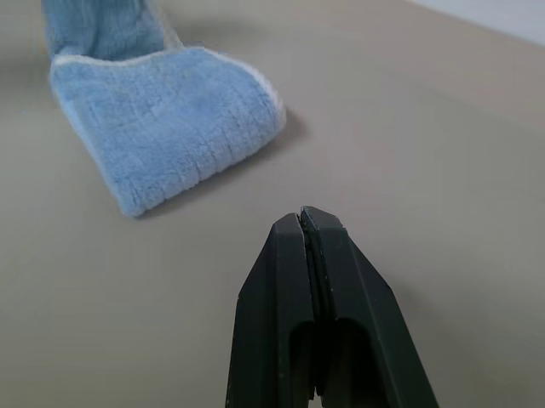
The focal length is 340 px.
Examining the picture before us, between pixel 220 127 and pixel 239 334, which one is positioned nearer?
pixel 239 334

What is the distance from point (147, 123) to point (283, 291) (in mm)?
156

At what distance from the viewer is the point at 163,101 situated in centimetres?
19.9

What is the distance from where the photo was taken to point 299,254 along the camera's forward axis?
0.070m

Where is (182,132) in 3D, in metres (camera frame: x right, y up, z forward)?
(-0.046, 0.039, 0.181)

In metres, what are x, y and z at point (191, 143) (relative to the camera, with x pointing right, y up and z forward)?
(-0.040, 0.032, 0.177)

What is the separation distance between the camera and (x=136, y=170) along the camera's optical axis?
16.8 centimetres

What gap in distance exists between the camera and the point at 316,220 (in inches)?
3.18

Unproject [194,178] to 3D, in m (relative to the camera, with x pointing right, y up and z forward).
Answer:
(-0.038, 0.013, 0.175)

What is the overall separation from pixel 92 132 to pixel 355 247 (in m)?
0.167

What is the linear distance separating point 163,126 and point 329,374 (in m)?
0.159

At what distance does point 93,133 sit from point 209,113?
6.4 cm

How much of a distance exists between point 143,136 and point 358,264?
150 mm

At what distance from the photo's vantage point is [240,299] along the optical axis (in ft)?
0.212

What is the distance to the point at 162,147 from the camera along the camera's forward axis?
0.176m

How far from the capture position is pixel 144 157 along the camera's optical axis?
0.173 meters

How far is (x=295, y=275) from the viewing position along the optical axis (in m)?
0.065

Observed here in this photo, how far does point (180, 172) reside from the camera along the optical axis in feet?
0.561
